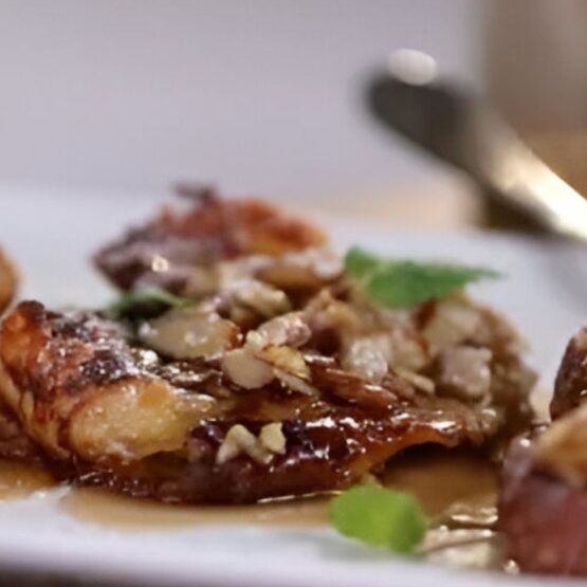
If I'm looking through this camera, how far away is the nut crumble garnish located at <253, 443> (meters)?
0.322
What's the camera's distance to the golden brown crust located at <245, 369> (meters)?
0.333
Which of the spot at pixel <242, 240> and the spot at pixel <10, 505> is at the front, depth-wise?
spot at pixel <10, 505>
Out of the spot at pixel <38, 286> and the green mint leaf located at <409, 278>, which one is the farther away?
spot at pixel <38, 286>
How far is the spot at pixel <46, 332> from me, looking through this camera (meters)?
0.342
